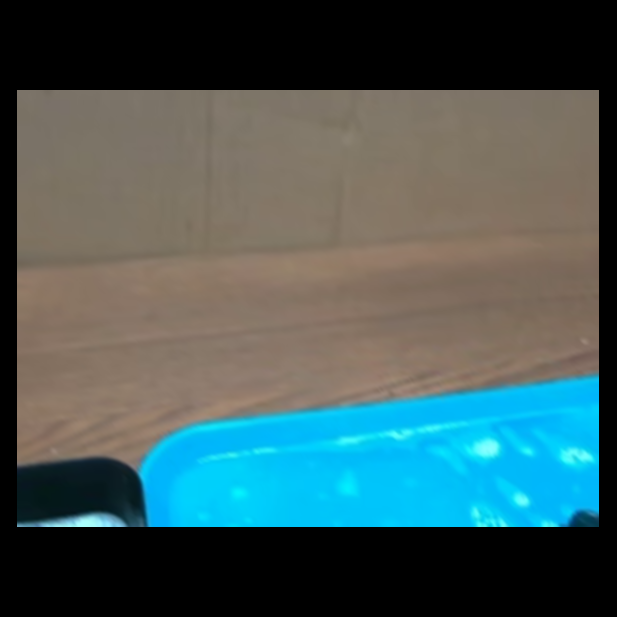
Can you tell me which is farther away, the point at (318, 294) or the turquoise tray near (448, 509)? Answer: the point at (318, 294)
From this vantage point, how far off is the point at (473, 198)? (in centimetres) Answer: 72.2 cm
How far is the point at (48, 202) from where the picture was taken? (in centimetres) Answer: 54.6 cm
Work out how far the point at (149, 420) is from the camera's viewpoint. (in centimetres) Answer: 38.3 cm
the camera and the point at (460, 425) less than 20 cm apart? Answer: no
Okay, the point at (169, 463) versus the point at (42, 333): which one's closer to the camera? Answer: the point at (169, 463)
